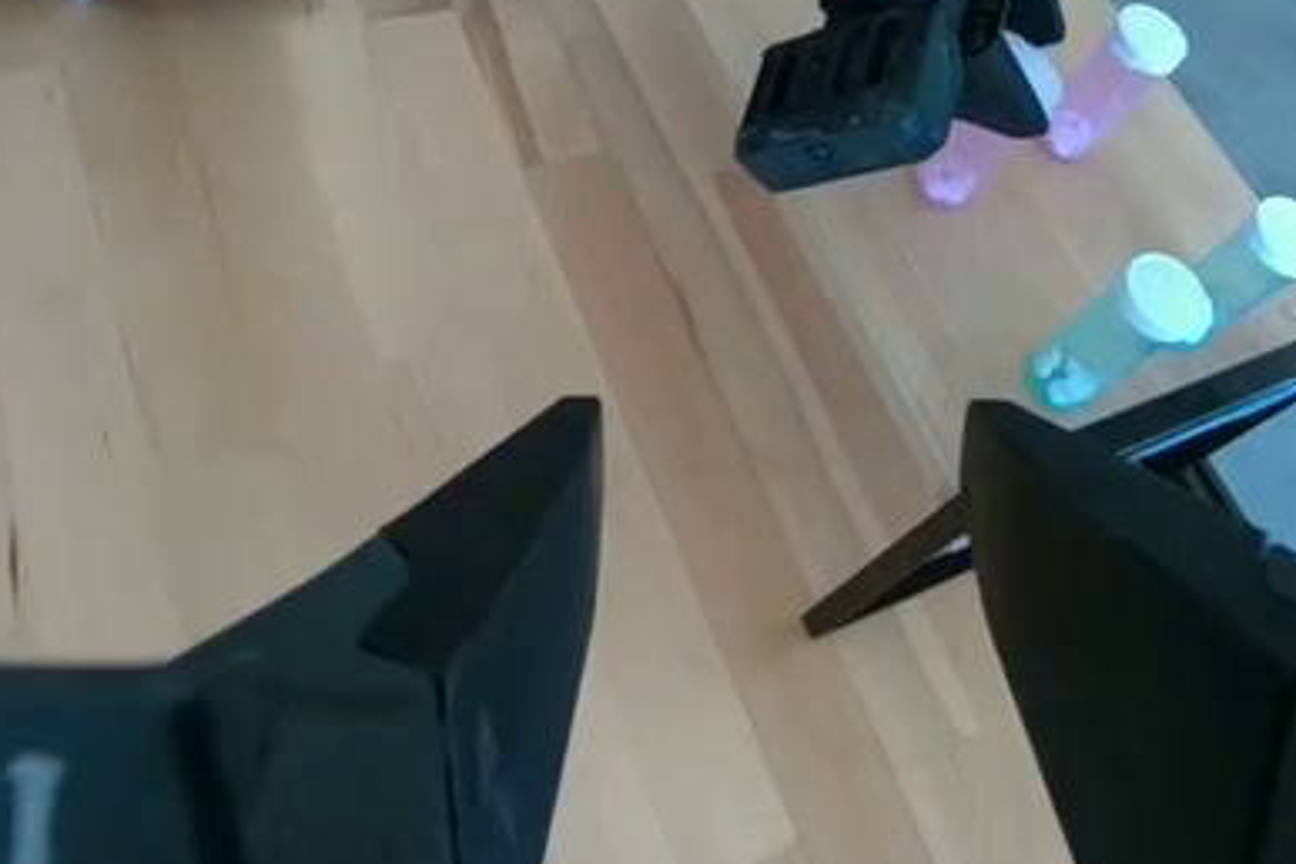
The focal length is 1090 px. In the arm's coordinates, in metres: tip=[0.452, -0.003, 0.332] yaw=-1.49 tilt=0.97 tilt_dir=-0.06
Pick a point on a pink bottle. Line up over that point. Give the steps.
Pink bottle: pixel (1113, 82)
Where the gripper would land: (513, 843)
Gap right in the image ≈ 0.179 m
Gap up in the image ≈ 0.229 m
Image right, in the arm's axes = (cos(yaw), sin(yaw)) = (cos(-1.49), sin(-1.49)) = (0.081, -0.997)
Image up, in the arm's axes = (-sin(yaw), cos(yaw)) = (0.997, 0.081)
Move = gap right * image right + gap up * image up = 0.179 * (0.081, -0.997) + 0.229 * (0.997, 0.081) = (0.243, -0.160) m
Target = tip + move = (0.452, -0.003) + (0.243, -0.160) = (0.695, -0.163) m
Length of the move = sqrt(0.243^2 + (-0.160)^2) = 0.291 m
Lined up before the move (within 0.02 m)? 0.291 >= 0.02, so no
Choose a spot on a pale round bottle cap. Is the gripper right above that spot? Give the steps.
Pale round bottle cap: pixel (1163, 289)
Where the gripper would land: (513, 843)
Gap right in the image ≈ 0.164 m
Gap up in the image ≈ 0.130 m
Image right, in the arm's axes = (cos(yaw), sin(yaw)) = (cos(-1.49), sin(-1.49)) = (0.081, -0.997)
Image up, in the arm's axes = (-sin(yaw), cos(yaw)) = (0.997, 0.081)
Move = gap right * image right + gap up * image up = 0.164 * (0.081, -0.997) + 0.130 * (0.997, 0.081) = (0.143, -0.153) m
Target = tip + move = (0.452, -0.003) + (0.143, -0.153) = (0.595, -0.156) m
Length of the move = sqrt(0.143^2 + (-0.153)^2) = 0.209 m
Lined up (within 0.02 m)? 0.209 >= 0.02, so no
